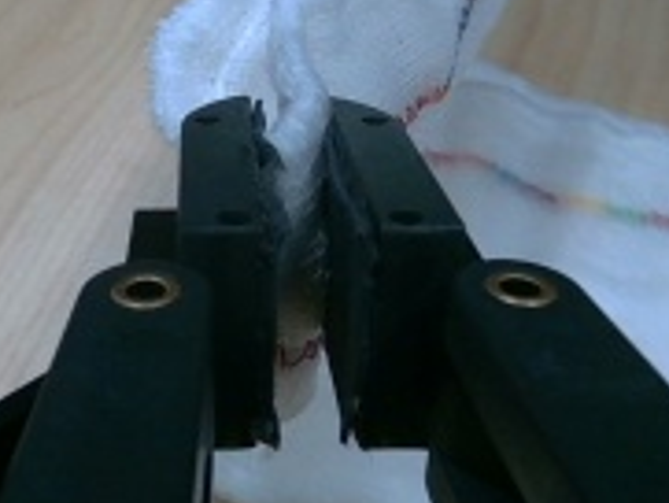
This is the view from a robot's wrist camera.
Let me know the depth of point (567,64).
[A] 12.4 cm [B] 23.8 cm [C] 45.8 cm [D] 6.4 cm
[B]
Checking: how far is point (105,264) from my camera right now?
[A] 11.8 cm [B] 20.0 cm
[B]
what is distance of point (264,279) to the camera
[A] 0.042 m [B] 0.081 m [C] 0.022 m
[B]
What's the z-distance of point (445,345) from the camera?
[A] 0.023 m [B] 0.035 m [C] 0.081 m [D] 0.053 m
[C]
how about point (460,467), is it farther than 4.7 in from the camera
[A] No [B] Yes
[A]
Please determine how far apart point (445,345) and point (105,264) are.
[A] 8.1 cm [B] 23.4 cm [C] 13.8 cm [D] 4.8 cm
[C]
